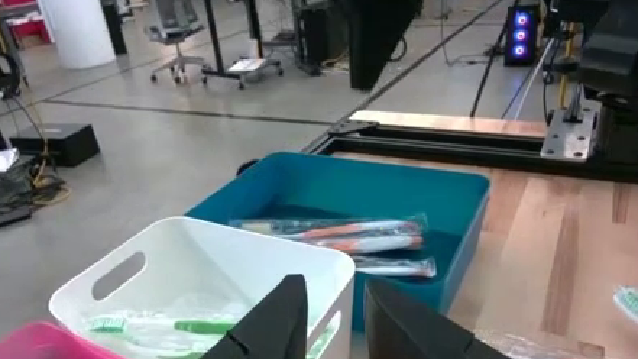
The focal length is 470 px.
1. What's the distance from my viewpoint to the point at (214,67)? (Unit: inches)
Its depth is about 184.7 in.
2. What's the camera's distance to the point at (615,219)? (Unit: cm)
The camera is 48.8 cm from the point at (615,219).
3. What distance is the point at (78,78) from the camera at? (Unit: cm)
The depth is 509.5 cm.
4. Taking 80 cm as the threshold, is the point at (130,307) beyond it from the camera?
Nope
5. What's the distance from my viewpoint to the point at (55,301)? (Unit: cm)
Estimated at 31.8 cm.
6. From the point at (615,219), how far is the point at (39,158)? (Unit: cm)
Roughly 317.8 cm.
